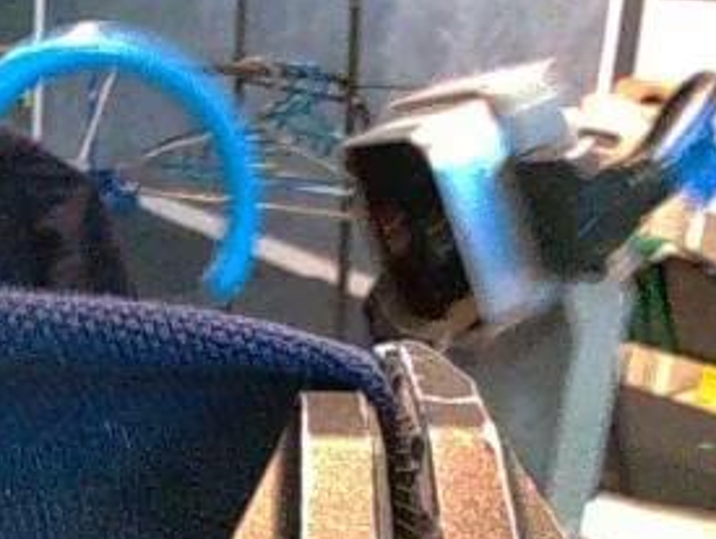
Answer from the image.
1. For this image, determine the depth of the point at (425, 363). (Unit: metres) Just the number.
0.098
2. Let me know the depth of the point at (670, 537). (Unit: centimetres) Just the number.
29.7
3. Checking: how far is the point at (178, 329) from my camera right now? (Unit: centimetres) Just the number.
9.7
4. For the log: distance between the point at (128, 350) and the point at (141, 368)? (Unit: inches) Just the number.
0.1
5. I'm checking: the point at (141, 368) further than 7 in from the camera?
No
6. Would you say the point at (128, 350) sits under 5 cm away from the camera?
No
